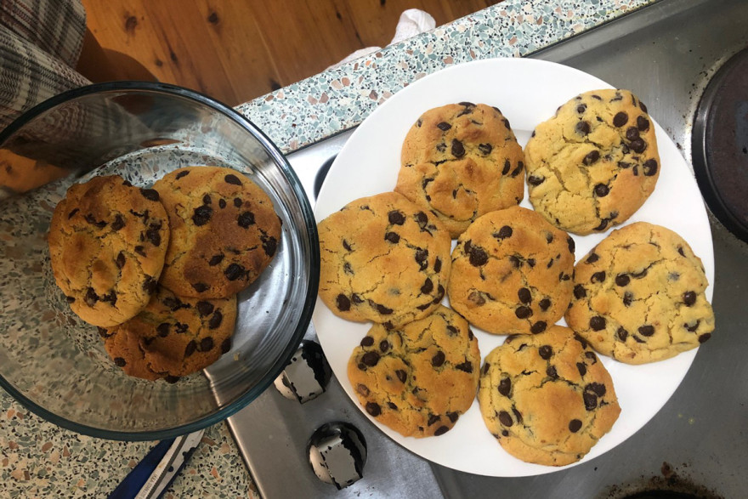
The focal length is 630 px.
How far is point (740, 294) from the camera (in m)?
0.45
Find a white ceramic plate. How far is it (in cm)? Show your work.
Pixel: (524, 113)
Edges: (450, 69), (582, 460)
Span in the image = sqrt((582 - 450)^2 + (460 - 69)^2) = 413 px
Real span: about 26.5 cm
Distance = focal length * real span / span in the image = 630 * 26.5 / 413 = 40.4 cm
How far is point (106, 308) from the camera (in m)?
0.33
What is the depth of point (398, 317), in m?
0.39
